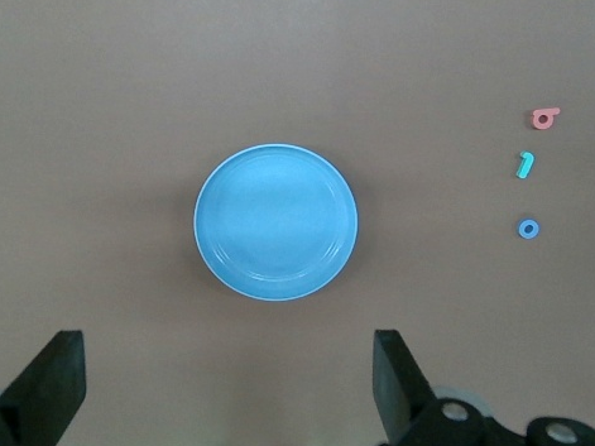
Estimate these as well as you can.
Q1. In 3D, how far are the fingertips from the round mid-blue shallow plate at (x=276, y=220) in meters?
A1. 0.449

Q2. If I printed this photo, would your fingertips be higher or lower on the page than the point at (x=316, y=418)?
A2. higher

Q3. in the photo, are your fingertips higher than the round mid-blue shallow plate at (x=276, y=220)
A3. no

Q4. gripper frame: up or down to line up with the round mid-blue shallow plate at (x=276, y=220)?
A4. down

